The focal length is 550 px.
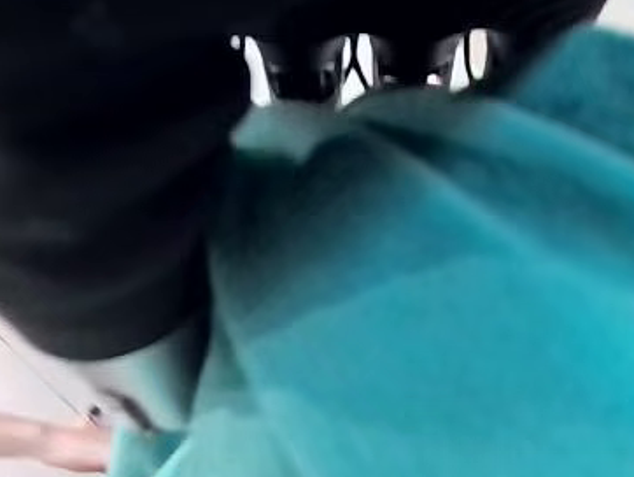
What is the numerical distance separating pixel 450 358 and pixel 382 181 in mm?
29

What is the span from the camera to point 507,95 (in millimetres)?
91

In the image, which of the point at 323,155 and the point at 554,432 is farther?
the point at 323,155

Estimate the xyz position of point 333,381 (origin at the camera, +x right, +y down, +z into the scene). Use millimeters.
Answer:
(2, 19, 71)

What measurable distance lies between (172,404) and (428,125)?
6.4cm

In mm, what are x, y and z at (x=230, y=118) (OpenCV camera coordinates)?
(-11, -15, 75)

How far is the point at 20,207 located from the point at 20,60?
21 mm

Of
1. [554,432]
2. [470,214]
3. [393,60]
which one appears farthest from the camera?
[393,60]

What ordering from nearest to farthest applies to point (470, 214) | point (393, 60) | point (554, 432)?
point (554, 432)
point (470, 214)
point (393, 60)

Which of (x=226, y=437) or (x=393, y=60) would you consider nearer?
(x=226, y=437)

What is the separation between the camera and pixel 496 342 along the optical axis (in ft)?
0.23

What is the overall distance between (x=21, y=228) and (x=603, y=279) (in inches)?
3.06

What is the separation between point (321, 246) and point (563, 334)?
3.6 cm

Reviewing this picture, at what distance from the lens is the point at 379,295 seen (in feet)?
0.25

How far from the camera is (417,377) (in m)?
0.07

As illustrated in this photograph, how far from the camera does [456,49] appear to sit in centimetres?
10.4

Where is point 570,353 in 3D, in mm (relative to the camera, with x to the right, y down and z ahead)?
(33, 15, 67)

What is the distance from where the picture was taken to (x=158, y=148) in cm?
7.2

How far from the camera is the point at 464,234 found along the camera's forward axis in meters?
0.08

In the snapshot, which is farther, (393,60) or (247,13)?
(393,60)

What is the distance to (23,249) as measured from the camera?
0.08 metres

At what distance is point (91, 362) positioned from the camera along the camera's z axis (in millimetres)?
96
